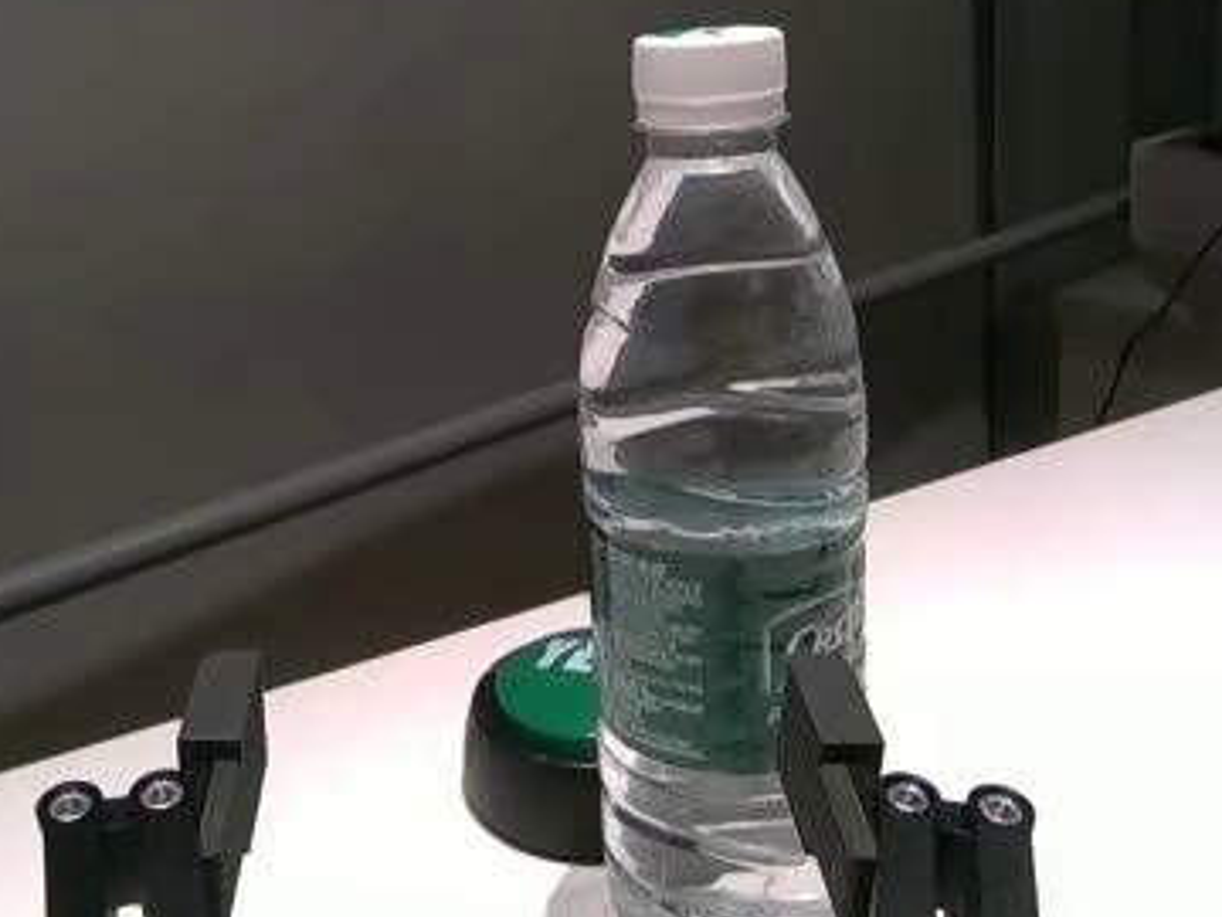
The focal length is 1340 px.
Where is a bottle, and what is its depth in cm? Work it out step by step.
Location: (717, 365)
Opposite edges: (588, 504), (863, 504)
Size in the image = 863 - 588 = 275 px
True size: about 6.0 cm
Distance = focal length * true size / size in the image = 1340 * 6.0 / 275 = 29.2 cm
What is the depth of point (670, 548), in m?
0.289
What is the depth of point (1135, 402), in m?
1.078
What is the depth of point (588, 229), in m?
1.093
